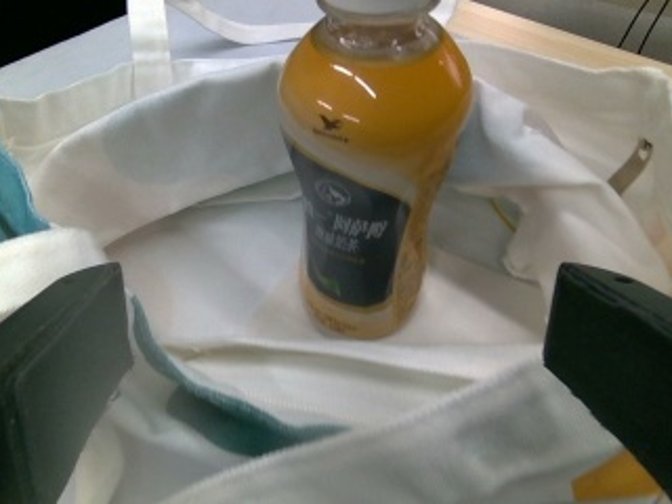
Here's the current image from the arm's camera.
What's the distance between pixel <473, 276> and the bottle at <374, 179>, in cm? 13 cm
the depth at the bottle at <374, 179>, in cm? 13 cm
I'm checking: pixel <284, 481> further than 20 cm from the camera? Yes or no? no
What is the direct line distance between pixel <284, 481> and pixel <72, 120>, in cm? 22 cm
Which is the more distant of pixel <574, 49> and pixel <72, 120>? pixel <574, 49>
